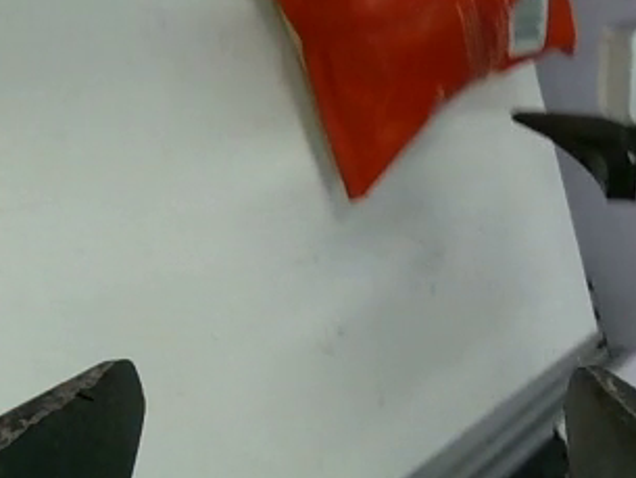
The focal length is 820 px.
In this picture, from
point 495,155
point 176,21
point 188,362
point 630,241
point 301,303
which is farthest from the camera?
point 630,241

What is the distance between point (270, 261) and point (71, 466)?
35.0cm

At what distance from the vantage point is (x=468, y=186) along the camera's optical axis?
624 mm

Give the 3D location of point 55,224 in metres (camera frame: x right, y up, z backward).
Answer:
(-0.118, 0.006, -0.380)

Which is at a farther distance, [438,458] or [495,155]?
[495,155]

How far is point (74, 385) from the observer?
131mm

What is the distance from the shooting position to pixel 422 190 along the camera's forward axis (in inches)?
22.87

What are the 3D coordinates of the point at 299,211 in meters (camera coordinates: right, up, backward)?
(-0.010, 0.016, -0.491)

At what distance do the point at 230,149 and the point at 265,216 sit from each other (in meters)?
0.042

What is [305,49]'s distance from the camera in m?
0.487

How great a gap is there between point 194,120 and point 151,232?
2.76 inches

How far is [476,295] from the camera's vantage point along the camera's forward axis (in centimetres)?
61.1

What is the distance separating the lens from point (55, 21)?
1.305 feet

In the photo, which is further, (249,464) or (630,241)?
(630,241)

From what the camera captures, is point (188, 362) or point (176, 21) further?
point (176, 21)

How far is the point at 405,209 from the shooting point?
566 millimetres

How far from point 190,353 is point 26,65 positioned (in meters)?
0.156

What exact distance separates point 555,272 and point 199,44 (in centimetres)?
39.0

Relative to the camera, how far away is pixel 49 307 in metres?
0.371

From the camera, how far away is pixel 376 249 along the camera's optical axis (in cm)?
53.7

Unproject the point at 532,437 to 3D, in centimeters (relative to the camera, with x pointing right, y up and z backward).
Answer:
(17.3, -16.0, -64.1)

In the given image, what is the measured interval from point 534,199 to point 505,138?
0.200 ft

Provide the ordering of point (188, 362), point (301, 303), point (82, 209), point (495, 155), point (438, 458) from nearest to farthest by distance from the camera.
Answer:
point (82, 209) → point (188, 362) → point (301, 303) → point (438, 458) → point (495, 155)
